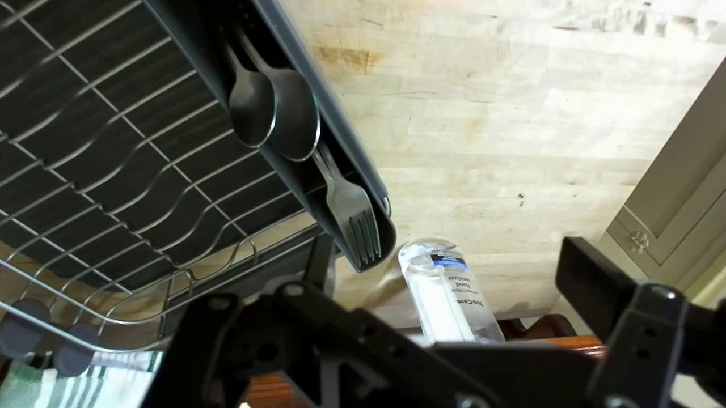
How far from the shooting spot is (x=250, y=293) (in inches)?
17.59

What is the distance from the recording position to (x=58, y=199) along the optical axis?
0.401 meters

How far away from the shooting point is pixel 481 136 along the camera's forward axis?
0.514 metres

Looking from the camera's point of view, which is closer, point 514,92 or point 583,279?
point 583,279

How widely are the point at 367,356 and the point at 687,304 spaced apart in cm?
9.0

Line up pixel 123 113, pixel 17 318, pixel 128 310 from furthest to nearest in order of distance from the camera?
pixel 128 310 → pixel 17 318 → pixel 123 113

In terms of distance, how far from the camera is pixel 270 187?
44.2cm

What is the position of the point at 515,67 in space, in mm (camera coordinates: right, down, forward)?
(166, -154, 461)

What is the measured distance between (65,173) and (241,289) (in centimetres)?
20.0

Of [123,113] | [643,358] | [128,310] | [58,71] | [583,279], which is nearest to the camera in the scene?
[643,358]

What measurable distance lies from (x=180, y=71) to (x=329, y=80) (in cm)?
14.2

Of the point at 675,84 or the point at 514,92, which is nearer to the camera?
the point at 514,92

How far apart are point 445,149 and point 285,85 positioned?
11.90 inches

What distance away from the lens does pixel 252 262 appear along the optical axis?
1.564 feet

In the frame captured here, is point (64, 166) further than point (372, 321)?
Yes

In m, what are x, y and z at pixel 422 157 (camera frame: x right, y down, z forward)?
(0.070, -0.060, 0.518)

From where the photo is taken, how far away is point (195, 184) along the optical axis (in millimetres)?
420

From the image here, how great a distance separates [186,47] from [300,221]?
0.907ft

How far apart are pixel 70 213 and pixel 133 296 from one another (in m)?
0.136

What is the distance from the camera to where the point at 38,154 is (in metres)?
0.367

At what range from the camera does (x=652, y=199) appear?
1034 mm

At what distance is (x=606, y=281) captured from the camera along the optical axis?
127 millimetres

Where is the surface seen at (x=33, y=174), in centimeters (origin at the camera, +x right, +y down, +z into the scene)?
(-30.4, -2.8, 38.0)
